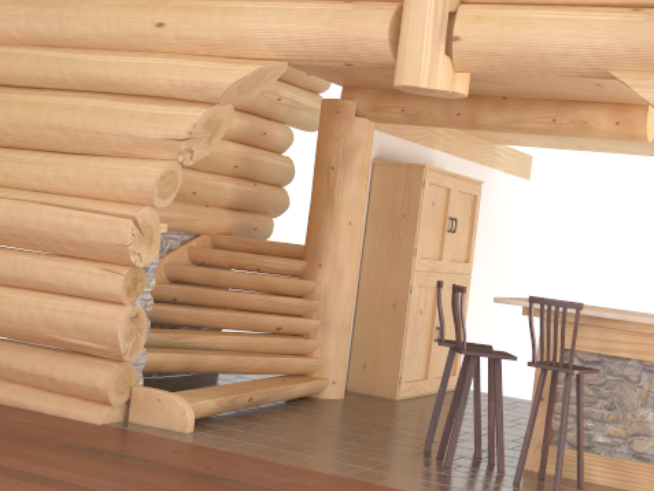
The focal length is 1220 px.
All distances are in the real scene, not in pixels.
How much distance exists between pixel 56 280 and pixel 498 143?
8.17 metres

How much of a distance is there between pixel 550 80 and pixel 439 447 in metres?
3.09

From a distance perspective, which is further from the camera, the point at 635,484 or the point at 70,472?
the point at 635,484

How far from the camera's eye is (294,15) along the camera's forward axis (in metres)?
8.37

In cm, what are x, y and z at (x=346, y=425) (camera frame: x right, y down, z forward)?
(16, 152, 1027)

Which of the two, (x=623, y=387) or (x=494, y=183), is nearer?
(x=623, y=387)

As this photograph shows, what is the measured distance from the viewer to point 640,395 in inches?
352

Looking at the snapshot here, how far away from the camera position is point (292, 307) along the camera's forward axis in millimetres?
11761

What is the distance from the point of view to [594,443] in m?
9.07

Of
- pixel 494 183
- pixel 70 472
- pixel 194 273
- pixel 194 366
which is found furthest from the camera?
pixel 494 183

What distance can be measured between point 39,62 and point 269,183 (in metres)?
4.31

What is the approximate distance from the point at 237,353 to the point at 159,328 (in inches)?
46.8

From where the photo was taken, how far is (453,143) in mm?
14667

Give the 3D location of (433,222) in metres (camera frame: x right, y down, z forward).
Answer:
(1.13, -0.24, 12.84)

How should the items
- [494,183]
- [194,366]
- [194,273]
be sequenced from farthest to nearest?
[494,183] > [194,273] > [194,366]

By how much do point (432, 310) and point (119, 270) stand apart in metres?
4.94

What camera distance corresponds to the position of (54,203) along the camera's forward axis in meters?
9.19

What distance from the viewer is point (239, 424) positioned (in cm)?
966

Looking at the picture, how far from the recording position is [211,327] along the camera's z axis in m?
11.3

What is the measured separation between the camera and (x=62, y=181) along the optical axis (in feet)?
30.5

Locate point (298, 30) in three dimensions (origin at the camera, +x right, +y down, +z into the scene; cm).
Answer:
(-20, -148, 834)

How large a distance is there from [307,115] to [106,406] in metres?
5.60

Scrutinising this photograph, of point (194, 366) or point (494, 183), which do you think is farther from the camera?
point (494, 183)
